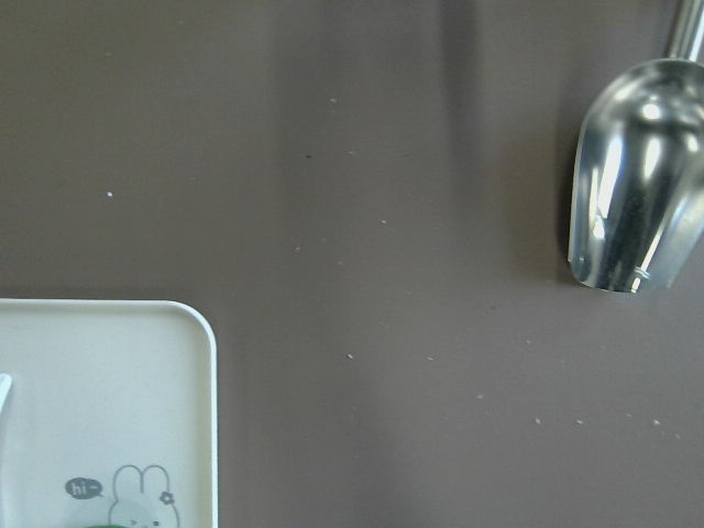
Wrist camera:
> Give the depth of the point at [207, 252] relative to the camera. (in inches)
14.5 in
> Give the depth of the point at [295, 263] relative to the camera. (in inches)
14.4 in
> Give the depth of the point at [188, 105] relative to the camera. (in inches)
14.5 in
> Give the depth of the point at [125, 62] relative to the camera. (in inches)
14.6 in
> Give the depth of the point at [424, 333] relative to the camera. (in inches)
14.2 in
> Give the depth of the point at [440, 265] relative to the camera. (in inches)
14.1 in
